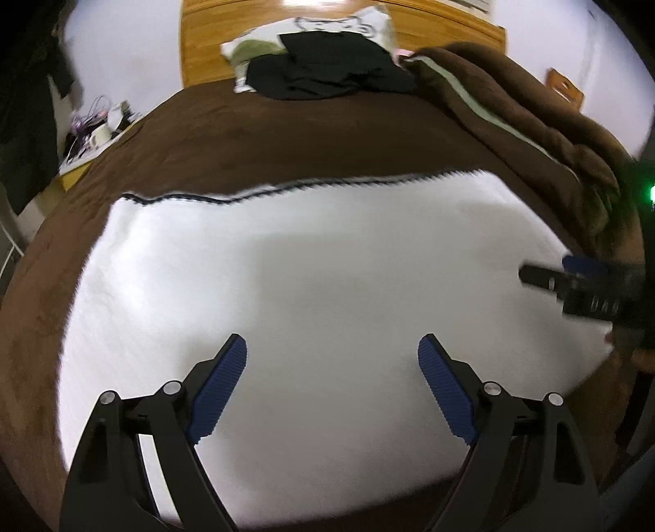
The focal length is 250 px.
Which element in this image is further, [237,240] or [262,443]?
[237,240]

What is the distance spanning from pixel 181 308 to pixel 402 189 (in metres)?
0.252

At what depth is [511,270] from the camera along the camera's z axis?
198 mm

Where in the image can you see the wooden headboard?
[201,49]

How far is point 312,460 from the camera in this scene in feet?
0.368

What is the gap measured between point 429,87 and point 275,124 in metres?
0.512

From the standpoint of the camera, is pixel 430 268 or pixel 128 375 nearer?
pixel 128 375

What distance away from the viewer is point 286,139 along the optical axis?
0.368 metres

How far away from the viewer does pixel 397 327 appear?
167mm

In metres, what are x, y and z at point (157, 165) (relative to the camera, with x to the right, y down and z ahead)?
(-0.274, -0.169, 0.313)

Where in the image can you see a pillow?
(254,49)

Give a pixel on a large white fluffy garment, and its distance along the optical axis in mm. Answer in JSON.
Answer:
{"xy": [311, 287], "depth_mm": 183}

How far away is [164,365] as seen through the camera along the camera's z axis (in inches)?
5.00

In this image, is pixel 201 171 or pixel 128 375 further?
pixel 201 171

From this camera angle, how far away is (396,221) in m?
0.235

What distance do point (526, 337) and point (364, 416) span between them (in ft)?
0.497

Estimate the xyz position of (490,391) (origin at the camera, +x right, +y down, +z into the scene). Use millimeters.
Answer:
(53, 40, 63)

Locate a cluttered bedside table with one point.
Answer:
(94,131)

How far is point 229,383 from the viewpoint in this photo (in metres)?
0.086

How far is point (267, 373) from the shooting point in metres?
0.143

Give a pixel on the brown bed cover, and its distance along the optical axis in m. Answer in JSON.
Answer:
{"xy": [287, 139], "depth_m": 0.368}

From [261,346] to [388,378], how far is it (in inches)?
3.25
